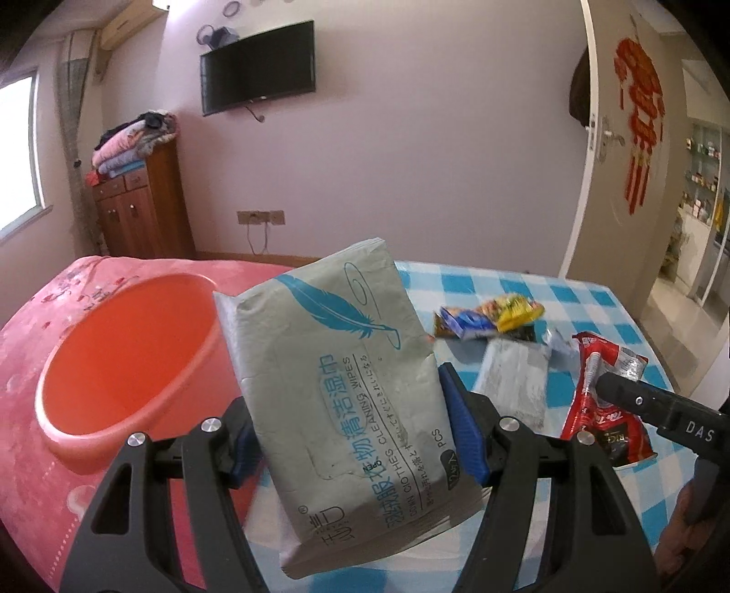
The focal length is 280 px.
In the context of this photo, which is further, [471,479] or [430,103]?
[430,103]

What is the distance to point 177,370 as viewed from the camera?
29.2 cm

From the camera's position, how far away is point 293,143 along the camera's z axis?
1326 millimetres

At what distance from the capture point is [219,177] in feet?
4.95

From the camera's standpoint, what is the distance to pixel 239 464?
0.06 meters

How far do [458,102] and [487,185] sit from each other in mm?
452

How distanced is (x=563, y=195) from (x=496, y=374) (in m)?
1.44

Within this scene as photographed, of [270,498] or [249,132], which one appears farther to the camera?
[249,132]

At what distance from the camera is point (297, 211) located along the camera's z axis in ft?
5.12

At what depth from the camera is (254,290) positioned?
0.329 feet

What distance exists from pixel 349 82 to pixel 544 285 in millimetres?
1280

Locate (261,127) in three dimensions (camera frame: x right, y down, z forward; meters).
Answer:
(-0.560, -0.958, 1.291)

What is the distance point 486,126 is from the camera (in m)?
1.08

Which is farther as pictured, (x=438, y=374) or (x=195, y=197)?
(x=195, y=197)

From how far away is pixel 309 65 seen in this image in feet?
3.22

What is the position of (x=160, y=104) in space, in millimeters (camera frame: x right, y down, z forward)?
(-1409, -1364, 1223)

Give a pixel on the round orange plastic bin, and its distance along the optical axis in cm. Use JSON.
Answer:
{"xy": [132, 365], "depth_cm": 24.6}

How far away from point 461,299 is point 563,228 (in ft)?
4.42
